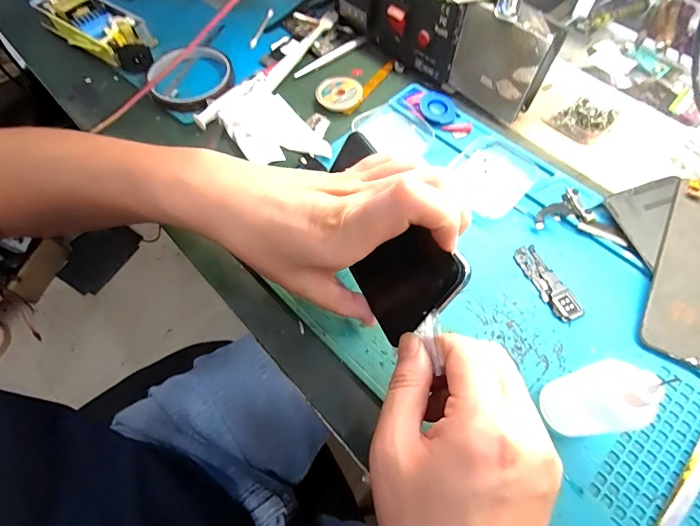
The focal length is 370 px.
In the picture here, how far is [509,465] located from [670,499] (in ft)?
0.495

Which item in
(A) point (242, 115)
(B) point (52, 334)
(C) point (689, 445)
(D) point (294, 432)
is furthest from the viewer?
(B) point (52, 334)

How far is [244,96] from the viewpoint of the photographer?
37.1cm

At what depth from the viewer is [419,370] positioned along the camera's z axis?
0.640 feet

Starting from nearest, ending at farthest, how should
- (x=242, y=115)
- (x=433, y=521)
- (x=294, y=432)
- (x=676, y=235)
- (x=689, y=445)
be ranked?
(x=433, y=521)
(x=689, y=445)
(x=676, y=235)
(x=242, y=115)
(x=294, y=432)

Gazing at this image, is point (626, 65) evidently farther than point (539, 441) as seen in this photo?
Yes

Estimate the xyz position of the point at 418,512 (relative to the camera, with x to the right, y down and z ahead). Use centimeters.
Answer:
(2.8, 10.3, 15.3)

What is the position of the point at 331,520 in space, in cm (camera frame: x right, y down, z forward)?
(-2.4, 33.0, 47.9)

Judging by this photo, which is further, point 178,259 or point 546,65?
point 178,259

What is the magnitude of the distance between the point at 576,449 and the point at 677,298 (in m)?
0.132

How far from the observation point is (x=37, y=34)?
425 mm

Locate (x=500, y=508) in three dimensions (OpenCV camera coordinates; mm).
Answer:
(59, 97, 146)

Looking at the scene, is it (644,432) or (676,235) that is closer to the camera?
(644,432)

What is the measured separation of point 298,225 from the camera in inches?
7.79

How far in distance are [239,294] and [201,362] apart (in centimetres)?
25.8

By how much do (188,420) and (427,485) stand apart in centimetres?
36.3

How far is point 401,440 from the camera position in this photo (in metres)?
0.170

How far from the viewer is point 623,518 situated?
0.692 feet

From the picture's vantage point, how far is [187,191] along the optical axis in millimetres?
209

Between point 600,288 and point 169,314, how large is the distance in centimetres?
109.4

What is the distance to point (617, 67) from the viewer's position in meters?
0.388

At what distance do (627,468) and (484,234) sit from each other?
0.579 ft

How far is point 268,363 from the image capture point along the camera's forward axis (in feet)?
1.478
